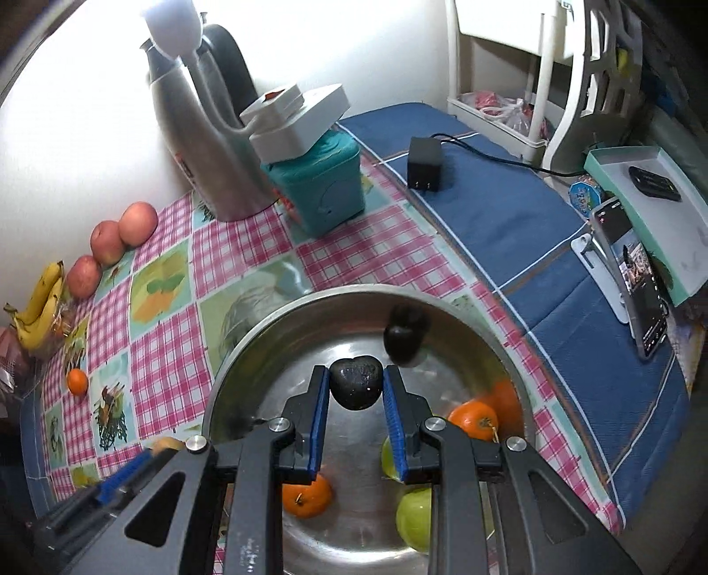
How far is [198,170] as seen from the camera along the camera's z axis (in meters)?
0.241

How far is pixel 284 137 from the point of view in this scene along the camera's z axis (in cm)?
17.7

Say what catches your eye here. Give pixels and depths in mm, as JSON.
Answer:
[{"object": "dark fruit", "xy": [356, 383], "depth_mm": 116}]

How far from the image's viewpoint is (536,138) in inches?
11.84

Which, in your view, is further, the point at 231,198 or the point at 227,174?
the point at 231,198

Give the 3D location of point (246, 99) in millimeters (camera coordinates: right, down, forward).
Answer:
(-91, -174, 169)

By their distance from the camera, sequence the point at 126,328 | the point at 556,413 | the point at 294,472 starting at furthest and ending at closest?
the point at 126,328 → the point at 556,413 → the point at 294,472

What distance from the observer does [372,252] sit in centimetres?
25.6

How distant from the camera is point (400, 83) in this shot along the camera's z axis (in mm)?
380

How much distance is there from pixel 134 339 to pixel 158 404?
102mm

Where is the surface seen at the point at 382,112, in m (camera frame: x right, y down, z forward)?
(0.055, -0.352, 0.405)

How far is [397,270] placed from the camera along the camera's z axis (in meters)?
0.243

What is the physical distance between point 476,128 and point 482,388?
46.8 centimetres

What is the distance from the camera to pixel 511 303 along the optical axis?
0.690 feet

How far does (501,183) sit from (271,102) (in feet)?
0.905

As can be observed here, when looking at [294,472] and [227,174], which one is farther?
[227,174]

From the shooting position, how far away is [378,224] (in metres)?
0.273

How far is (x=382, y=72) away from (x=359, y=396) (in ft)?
1.702
